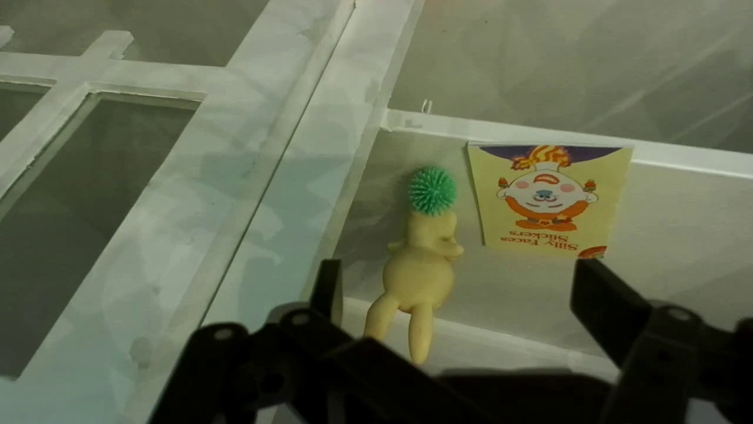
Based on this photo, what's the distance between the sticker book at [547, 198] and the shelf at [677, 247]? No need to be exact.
11cm
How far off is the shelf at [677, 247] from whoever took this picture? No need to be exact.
34cm
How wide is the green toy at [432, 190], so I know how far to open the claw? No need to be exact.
4cm
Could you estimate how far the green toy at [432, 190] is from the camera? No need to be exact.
33cm
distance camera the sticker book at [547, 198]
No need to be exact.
34cm
